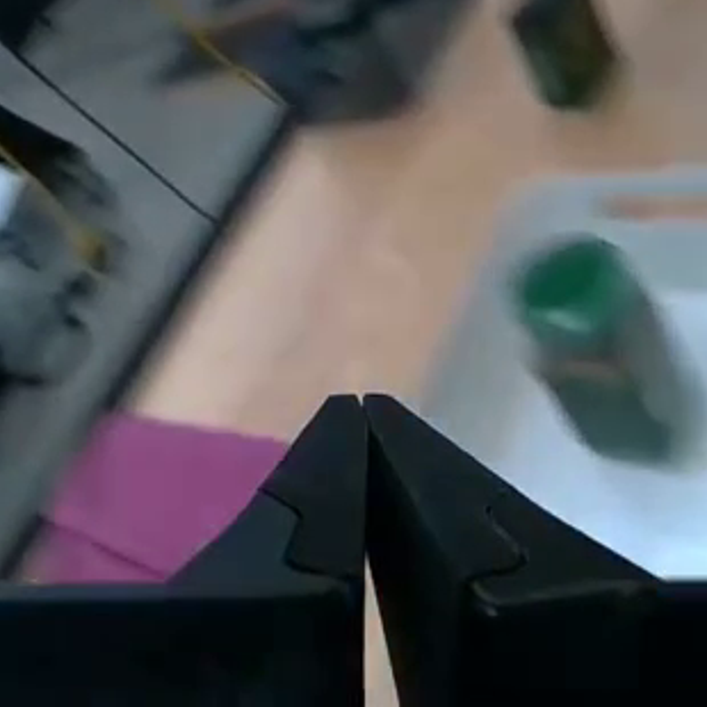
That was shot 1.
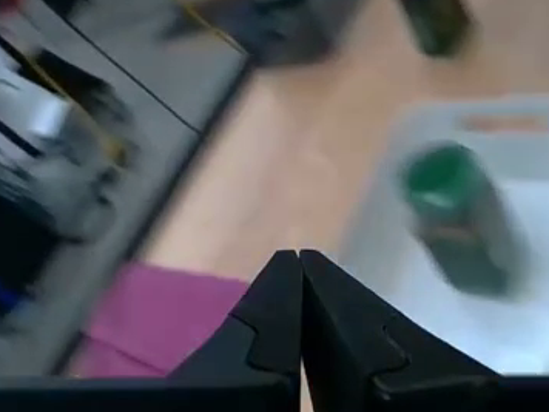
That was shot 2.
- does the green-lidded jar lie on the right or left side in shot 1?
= right
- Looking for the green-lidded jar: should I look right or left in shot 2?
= right
